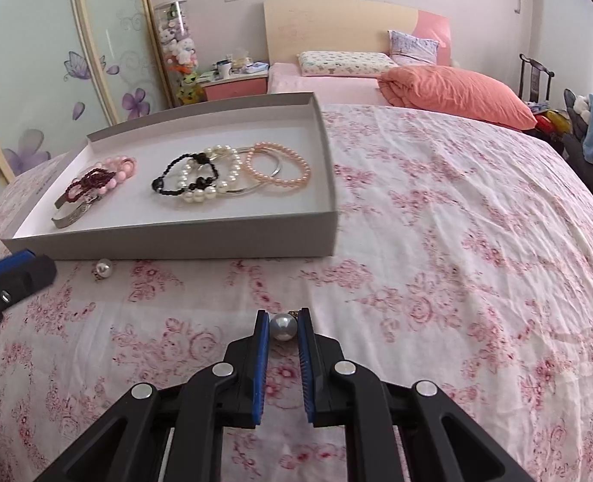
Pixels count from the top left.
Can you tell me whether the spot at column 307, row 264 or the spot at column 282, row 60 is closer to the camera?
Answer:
spot at column 307, row 264
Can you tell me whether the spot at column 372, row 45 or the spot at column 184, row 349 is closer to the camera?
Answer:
spot at column 184, row 349
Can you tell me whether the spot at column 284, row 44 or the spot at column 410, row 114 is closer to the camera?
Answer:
spot at column 410, row 114
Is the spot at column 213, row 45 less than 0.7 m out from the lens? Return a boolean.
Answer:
false
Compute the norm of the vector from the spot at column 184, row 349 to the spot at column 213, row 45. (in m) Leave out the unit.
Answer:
2.25
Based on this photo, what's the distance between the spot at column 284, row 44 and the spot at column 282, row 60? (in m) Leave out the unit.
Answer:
0.14
